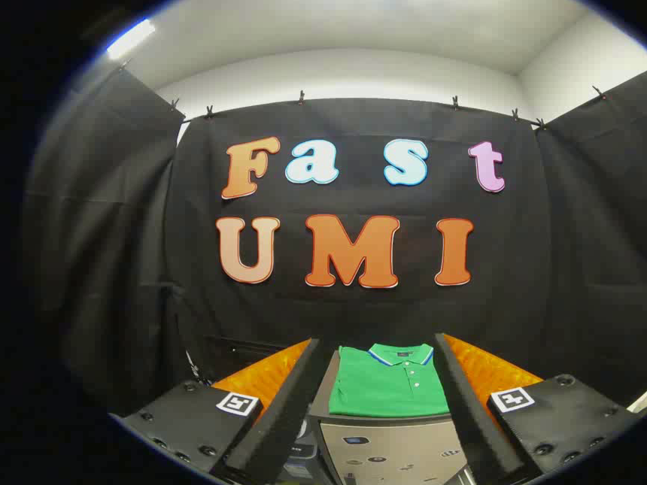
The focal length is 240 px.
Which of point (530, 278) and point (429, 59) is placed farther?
point (429, 59)

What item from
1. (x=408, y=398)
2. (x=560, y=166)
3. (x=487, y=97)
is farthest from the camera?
(x=487, y=97)

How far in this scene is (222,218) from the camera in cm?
101.2

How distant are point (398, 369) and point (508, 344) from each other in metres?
0.781

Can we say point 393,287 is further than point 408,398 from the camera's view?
Yes

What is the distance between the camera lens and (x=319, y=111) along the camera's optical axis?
1.011 meters

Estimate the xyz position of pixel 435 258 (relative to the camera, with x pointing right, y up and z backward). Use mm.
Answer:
(437, -75, -885)

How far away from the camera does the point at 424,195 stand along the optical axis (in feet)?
2.970

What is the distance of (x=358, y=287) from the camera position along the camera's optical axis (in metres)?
0.932

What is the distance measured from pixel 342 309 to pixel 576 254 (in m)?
1.107

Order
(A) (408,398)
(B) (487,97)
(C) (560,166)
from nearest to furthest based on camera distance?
(A) (408,398)
(C) (560,166)
(B) (487,97)

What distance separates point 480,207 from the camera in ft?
2.826

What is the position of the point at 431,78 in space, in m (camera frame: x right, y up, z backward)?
(0.569, 1.140, -1.014)

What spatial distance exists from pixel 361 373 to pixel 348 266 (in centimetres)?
51.2

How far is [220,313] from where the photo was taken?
1.021 meters

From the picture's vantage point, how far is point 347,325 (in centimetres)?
94.2

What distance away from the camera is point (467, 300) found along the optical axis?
0.851 m

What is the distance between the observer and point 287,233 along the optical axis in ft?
3.197

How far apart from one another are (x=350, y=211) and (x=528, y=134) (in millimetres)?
1105

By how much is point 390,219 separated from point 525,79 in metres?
1.705

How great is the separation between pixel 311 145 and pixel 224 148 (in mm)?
443

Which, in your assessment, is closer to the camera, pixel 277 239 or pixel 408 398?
pixel 408 398

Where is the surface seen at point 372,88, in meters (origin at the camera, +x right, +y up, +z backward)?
(0.207, 0.969, -1.050)
